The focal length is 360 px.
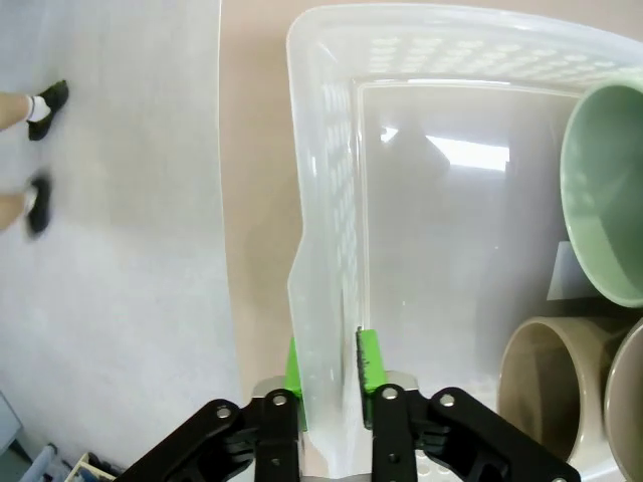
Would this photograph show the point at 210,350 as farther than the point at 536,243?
Yes

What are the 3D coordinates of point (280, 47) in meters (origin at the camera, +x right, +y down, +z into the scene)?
(-0.019, -0.094, 0.154)

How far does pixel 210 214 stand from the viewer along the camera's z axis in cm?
116.2

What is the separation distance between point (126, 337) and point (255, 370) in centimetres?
152.9

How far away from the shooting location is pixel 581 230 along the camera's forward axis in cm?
14.1

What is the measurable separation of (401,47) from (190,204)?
1148 millimetres

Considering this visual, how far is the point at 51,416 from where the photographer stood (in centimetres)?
203.6

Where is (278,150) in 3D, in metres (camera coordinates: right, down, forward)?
(-0.021, -0.047, 0.174)

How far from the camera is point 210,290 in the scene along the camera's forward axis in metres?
1.278

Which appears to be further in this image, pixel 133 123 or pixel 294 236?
pixel 133 123

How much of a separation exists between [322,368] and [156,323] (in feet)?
4.874

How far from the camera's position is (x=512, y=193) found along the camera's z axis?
6.39 inches

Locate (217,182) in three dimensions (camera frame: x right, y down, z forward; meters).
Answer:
(-0.329, -0.204, 1.117)

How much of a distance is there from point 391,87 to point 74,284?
172.3 cm

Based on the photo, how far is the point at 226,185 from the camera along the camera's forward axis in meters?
0.185

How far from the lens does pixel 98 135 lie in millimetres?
1119

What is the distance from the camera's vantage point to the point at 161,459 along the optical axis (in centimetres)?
7.5

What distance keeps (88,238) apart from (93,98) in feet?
1.858

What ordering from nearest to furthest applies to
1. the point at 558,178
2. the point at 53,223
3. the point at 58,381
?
the point at 558,178 → the point at 53,223 → the point at 58,381

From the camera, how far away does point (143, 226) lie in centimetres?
122.5

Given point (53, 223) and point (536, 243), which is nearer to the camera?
point (536, 243)

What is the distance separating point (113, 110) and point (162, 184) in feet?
1.100

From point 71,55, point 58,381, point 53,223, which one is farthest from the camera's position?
point 58,381
